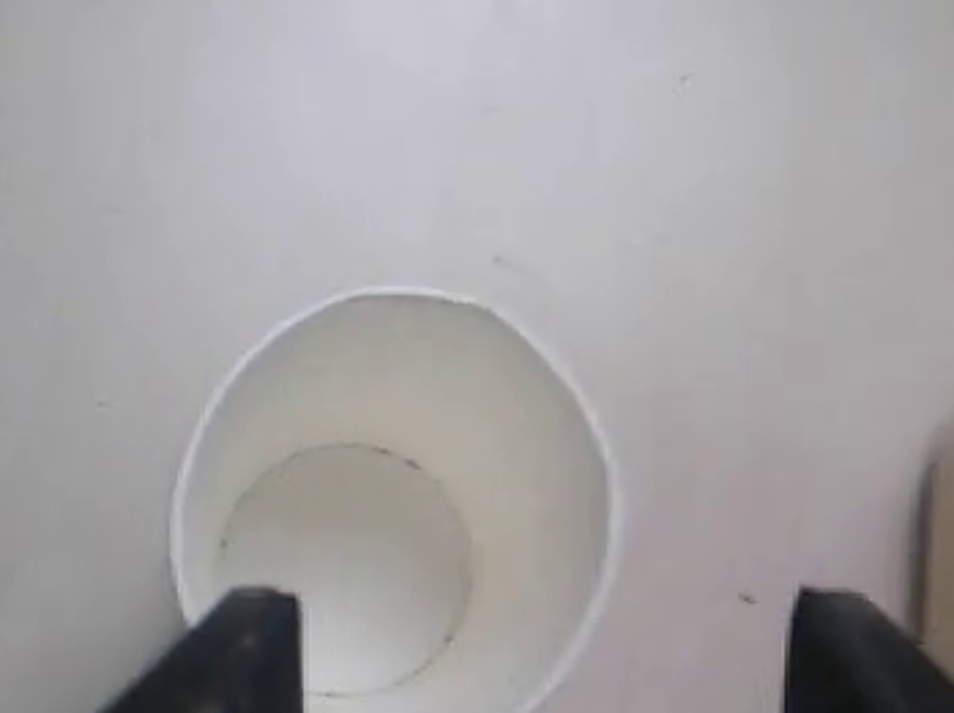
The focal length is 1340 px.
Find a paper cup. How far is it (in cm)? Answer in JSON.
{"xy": [394, 463], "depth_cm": 29.5}
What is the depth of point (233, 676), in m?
0.097
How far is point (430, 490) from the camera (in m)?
0.294
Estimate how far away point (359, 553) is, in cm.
28.7
